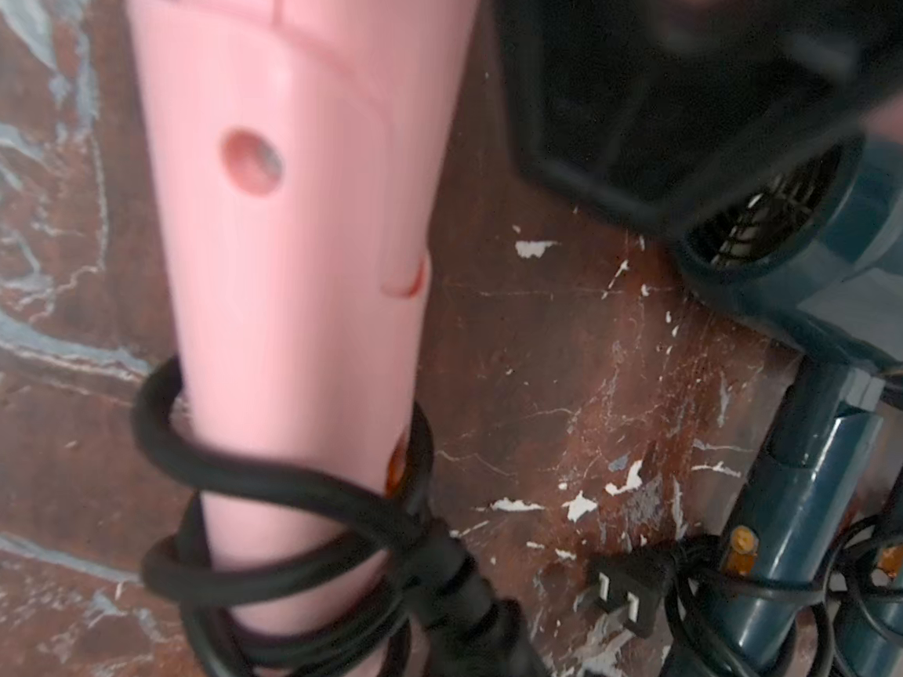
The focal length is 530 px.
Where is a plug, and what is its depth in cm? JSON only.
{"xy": [635, 577], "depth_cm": 17.9}
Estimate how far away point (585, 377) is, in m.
0.168
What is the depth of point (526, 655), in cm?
7.1
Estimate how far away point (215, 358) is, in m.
0.065
